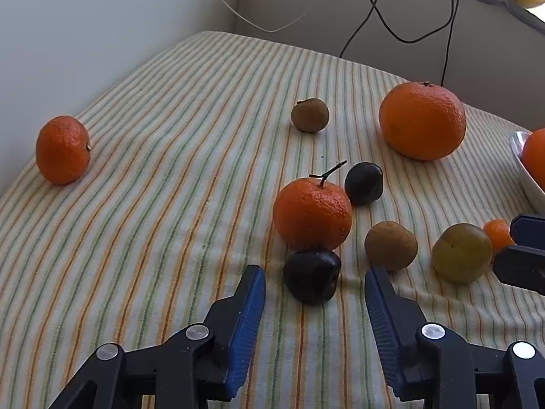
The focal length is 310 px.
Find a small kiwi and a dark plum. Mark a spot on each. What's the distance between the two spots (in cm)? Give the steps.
Small kiwi: at (310, 115), depth ≈ 21.6 cm
Dark plum: at (312, 275), depth ≈ 12.3 cm
Gap in the image plane ≈ 8.9 cm
Depth gap = 21.6 - 12.3 = 9.3 cm
Total distance = √(gap in the image plane² + depth gap²) = √(8.9² + 9.3²) = 12.9 cm
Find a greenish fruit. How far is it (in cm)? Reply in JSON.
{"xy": [461, 253], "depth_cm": 14.6}
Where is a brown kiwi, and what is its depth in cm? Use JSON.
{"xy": [391, 245], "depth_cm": 14.3}
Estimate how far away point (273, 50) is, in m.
0.339
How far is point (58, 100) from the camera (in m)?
0.158
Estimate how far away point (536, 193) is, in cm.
20.6
